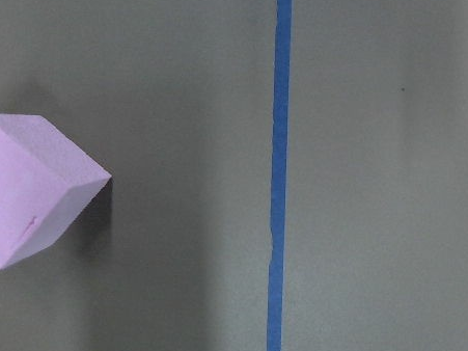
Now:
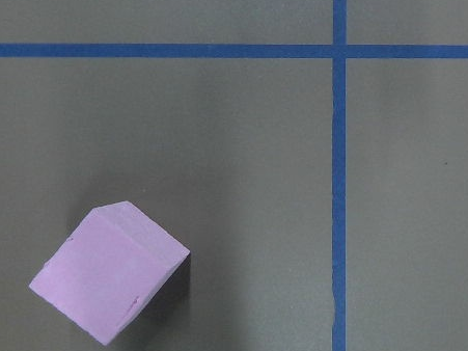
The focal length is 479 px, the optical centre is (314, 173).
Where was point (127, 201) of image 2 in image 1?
[39, 116]
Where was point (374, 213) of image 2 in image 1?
[319, 141]
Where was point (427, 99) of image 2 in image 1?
[384, 13]
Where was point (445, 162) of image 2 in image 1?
[401, 87]
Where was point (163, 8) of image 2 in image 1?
out of view
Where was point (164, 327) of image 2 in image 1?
[83, 258]
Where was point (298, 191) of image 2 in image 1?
[234, 113]
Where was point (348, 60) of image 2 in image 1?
out of view
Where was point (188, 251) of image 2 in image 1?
[109, 175]
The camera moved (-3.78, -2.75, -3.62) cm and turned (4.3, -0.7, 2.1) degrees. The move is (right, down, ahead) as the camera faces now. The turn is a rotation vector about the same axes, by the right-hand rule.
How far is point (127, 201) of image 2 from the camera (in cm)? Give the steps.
Same point in image 1: (39, 116)
Lens distortion: small
With the camera's turn undone = (39, 116) rotated by (-4.3, 0.7, -2.1) degrees = (47, 162)
Disparity in x = 47 - 127 = -80 px
Pixels from centre = 47 - 314 = -267 px
Depth = (focal length * move right - pixels from centre * move ahead) / disparity = (479 * (-3.78) - (-267) * (-3.62)) / (-80) = (-1810.62 - 966.54) / (-80) = -2777.16 / (-80) = 34.7 cm
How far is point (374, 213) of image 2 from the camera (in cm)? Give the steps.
Same point in image 1: (319, 141)
Lens distortion: small
With the camera's turn undone = (319, 141) rotated by (-4.3, 0.7, -2.1) degrees = (324, 177)
Disparity in x = 324 - 374 = -50 px
Pixels from centre = 324 - 314 = 10 px
Depth = (focal length * move right - pixels from centre * move ahead) / disparity = (479 * (-3.78) - 10 * (-3.62)) / (-50) = (-1810.62 - (-36.2)) / (-50) = -1774.42 / (-50) = 35.5 cm
